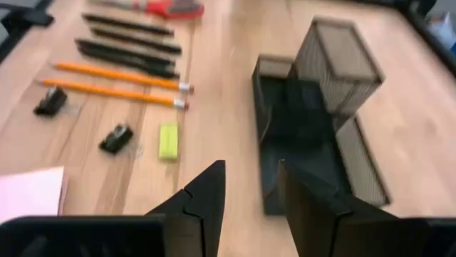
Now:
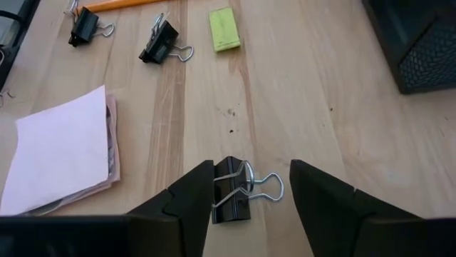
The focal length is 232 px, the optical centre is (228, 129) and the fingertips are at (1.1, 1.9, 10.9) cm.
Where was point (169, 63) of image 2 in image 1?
[122, 155]
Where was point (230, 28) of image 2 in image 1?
[173, 144]
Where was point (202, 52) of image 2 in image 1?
[149, 154]
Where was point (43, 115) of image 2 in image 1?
[3, 180]
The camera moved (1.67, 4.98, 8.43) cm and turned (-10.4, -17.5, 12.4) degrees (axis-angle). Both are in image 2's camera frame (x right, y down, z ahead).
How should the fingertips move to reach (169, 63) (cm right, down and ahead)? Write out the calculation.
Same point in image 1: (122, 155)
Lens distortion: small
Without the rotation = (122, 155) rotated by (10.4, 17.5, -12.4) degrees = (202, 125)
Disparity in y = 125 - 63 = 62 px
Pixels from centre = 125 - 129 = -4 px
Depth = (focal length * move down - pixels from centre * move ahead) / disparity = (232 * 4.98 - (-4) * 8.43) / 62 = (1155.36 - (-33.72)) / 62 = 1189.08 / 62 = 19.2 cm
Right of the camera = (x - centre x) * depth / focal length = (169 - 228) * 19.2 / 232 = -4.9 cm
Down from the camera = (y - centre y) * depth / focal length = (63 - 129) * 19.2 / 232 = -5.5 cm
From the fingertips = (right, down, depth) - fingertips = (-4.9, -5.5, 19.2) - (1.1, 1.9, 10.9) = (-6.0, -7.4, 8.3) cm
Would closing now pinch that exact spot? no
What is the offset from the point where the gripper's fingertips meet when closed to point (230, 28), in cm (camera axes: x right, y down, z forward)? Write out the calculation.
Same point in image 1: (173, 144)
Lens distortion: small
Without the rotation = (173, 144) rotated by (10.4, 17.5, -12.4) degrees = (244, 106)
Disparity in y = 106 - 28 = 78 px
Pixels from centre = 106 - 129 = -23 px
Depth = (focal length * move down - pixels from centre * move ahead) / disparity = (232 * 4.98 - (-23) * 8.43) / 78 = (1155.36 - (-193.89)) / 78 = 1349.25 / 78 = 17.3 cm
Right of the camera = (x - centre x) * depth / focal length = (230 - 228) * 17.3 / 232 = 0.1 cm
Down from the camera = (y - centre y) * depth / focal length = (28 - 129) * 17.3 / 232 = -7.5 cm
From the fingertips = (right, down, depth) - fingertips = (0.1, -7.5, 17.3) - (1.1, 1.9, 10.9) = (-1.0, -9.4, 6.4) cm
Would closing now pinch that exact spot? no
